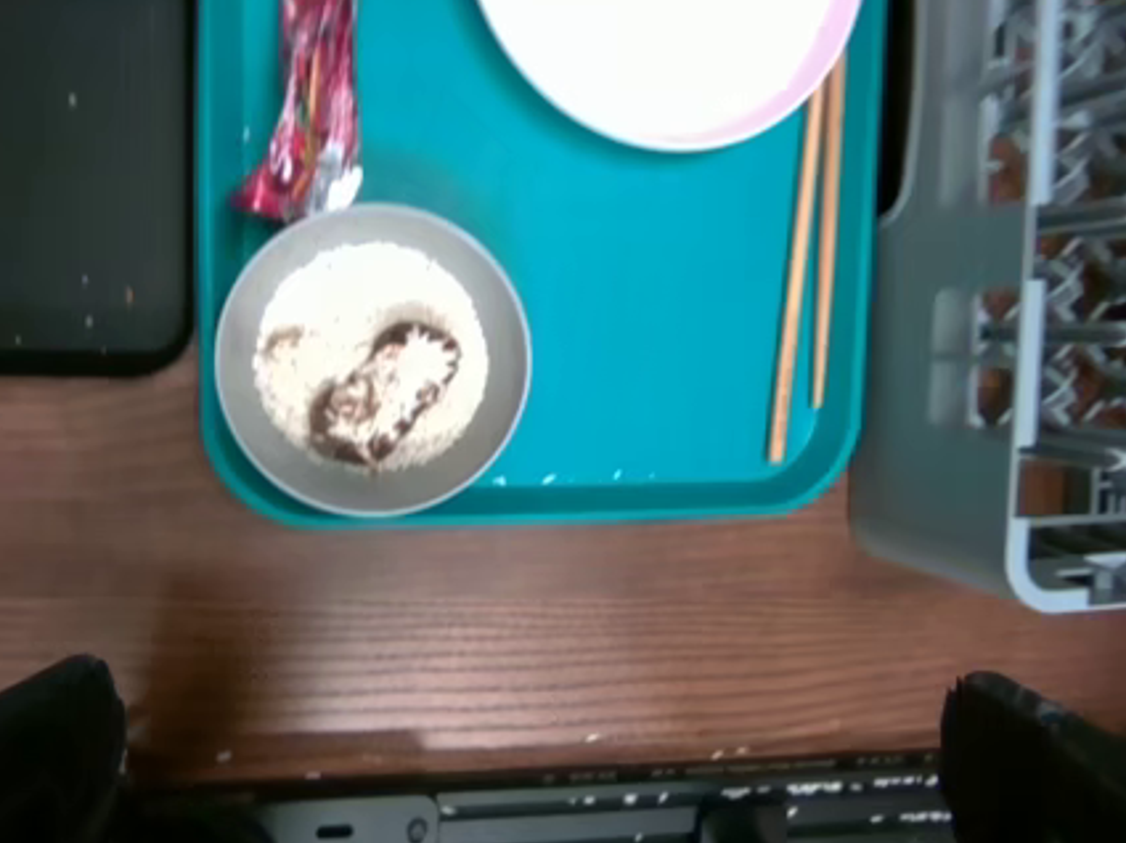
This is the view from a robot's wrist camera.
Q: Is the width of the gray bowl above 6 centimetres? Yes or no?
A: yes
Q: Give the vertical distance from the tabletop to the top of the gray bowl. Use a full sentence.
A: The top of the gray bowl is 4.4 centimetres above the tabletop.
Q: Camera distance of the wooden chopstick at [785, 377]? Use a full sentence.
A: The estimated depth of the wooden chopstick at [785, 377] from the camera is 41.7 centimetres.
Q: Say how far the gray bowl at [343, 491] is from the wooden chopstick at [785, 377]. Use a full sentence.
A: The direct distance between the gray bowl at [343, 491] and the wooden chopstick at [785, 377] works out to 21.6 centimetres.
